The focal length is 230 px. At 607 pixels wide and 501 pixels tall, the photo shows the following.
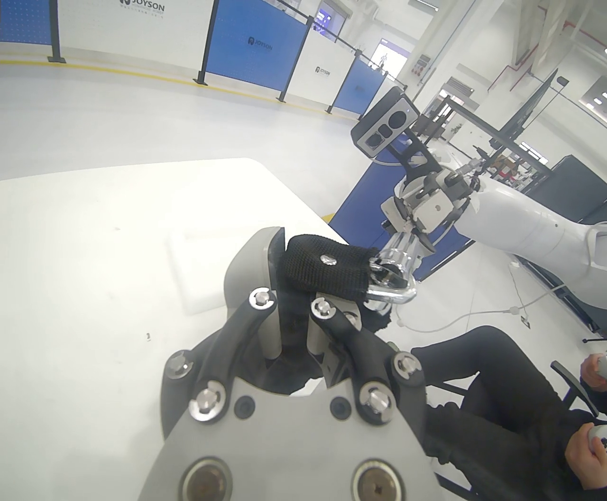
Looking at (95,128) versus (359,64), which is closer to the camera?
(95,128)

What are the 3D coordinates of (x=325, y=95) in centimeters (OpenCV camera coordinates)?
(60.8, -304.9, 437.5)

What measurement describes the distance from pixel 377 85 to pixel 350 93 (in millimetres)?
826

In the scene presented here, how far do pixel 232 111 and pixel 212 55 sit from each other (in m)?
0.788

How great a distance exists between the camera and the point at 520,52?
380.1 centimetres

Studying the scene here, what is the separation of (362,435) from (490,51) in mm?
6834

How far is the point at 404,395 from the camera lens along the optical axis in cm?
6.6

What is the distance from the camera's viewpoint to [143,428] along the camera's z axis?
0.772 ft

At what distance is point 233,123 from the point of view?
8.272 ft

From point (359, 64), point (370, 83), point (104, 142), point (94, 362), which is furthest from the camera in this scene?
point (370, 83)

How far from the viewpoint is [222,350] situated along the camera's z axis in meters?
0.073

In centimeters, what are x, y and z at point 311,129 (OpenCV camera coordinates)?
(26.8, -193.8, 360.5)

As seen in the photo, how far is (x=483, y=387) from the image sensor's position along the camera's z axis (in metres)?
0.738

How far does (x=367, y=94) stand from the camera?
5.015m

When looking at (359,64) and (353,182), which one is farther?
(359,64)

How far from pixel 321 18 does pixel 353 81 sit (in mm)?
1259

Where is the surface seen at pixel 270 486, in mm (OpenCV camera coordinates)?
(-5, 52, 47)

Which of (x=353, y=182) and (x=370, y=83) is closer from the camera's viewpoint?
(x=353, y=182)

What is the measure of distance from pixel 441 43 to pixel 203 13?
13.871 ft

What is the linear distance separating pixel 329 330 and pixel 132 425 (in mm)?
290

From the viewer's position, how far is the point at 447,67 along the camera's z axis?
386.2 cm

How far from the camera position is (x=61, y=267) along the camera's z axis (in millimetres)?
309

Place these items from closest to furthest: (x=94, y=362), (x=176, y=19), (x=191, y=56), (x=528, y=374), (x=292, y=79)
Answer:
(x=94, y=362)
(x=528, y=374)
(x=176, y=19)
(x=191, y=56)
(x=292, y=79)
